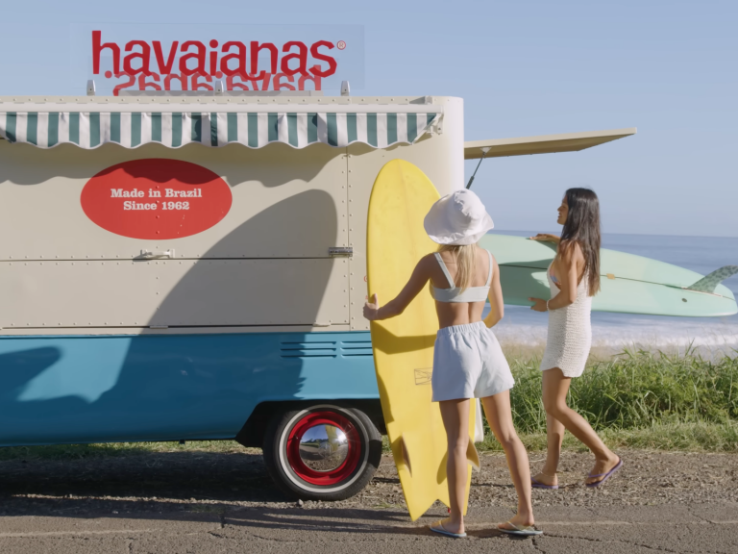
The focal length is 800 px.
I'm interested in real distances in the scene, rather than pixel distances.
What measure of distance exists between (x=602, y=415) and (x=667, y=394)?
2.14ft

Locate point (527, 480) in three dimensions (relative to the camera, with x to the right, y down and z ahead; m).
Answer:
(0.84, 1.07, 4.20)

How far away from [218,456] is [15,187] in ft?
9.19

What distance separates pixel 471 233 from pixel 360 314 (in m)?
1.10

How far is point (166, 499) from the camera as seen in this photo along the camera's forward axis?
5.19 metres

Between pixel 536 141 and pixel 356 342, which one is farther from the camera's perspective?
pixel 536 141

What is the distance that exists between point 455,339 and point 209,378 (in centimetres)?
163

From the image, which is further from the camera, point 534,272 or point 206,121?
point 534,272

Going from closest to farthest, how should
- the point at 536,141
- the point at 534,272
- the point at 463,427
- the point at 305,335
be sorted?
the point at 463,427 < the point at 305,335 < the point at 536,141 < the point at 534,272

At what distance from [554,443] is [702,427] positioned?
6.62 feet

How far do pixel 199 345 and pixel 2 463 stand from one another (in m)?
2.50

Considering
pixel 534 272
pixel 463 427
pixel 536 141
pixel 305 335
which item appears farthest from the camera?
pixel 534 272

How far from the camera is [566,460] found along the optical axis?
19.9 ft

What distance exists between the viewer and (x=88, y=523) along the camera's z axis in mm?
4620

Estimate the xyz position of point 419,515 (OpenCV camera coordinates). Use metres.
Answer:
(0.29, 1.35, 4.53)

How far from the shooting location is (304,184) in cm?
498

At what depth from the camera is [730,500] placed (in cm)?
499

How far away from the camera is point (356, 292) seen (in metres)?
4.99

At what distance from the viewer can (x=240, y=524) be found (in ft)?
15.1

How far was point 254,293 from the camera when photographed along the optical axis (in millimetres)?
4926

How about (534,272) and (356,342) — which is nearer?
(356,342)

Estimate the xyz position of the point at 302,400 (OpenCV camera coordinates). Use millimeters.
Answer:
(-420, 777, 5013)

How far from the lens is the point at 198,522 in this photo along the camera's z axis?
183 inches
